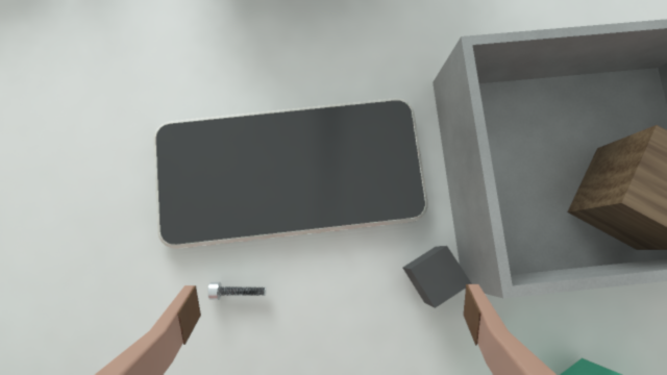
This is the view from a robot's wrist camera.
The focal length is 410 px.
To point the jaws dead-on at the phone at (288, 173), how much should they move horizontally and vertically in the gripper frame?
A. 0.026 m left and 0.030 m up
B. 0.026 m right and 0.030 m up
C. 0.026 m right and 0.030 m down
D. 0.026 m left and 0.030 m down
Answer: A
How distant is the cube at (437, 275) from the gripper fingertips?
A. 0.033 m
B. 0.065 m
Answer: B
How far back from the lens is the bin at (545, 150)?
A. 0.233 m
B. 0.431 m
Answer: A
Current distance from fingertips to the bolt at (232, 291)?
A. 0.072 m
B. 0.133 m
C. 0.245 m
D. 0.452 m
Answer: A
